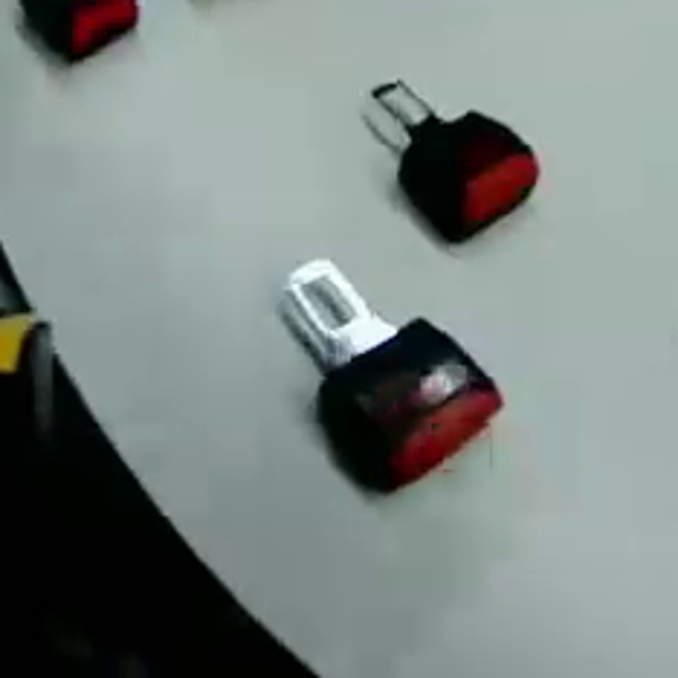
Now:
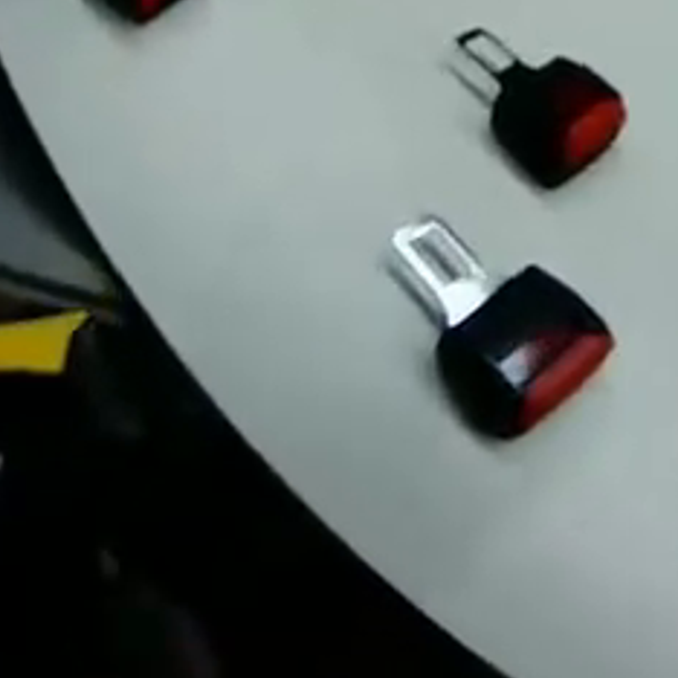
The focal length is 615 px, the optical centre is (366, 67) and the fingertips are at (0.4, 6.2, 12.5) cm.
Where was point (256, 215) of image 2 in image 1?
[161, 253]
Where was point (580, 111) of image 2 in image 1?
[491, 166]
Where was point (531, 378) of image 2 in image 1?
[411, 431]
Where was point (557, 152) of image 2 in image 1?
[465, 206]
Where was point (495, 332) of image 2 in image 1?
[377, 383]
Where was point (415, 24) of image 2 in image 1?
[338, 76]
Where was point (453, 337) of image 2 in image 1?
[334, 385]
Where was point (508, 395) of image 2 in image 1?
[387, 447]
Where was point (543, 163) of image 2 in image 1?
[449, 217]
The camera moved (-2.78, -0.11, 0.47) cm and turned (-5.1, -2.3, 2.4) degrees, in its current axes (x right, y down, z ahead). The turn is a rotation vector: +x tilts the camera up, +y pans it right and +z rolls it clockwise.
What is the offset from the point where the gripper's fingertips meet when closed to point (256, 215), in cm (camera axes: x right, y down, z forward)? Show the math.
Same point in image 1: (161, 253)
Lens distortion: too large to triangulate
Depth: about 23.8 cm
Right of the camera: about -4.4 cm
Down from the camera: about 5.9 cm
From the fingertips = (right, down, depth) - fingertips = (-4.4, 5.9, 23.8) - (0.4, 6.2, 12.5) = (-4.8, -0.3, 11.3) cm
Between the fingers? no
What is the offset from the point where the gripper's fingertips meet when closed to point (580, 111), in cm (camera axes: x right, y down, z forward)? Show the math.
Same point in image 1: (491, 166)
Lens distortion: too large to triangulate
Depth: about 24.8 cm
Right of the camera: about 9.0 cm
Down from the camera: about 1.9 cm
From the fingertips = (right, down, depth) - fingertips = (9.0, 1.9, 24.8) - (0.4, 6.2, 12.5) = (8.6, -4.3, 12.3) cm
Between the fingers? no
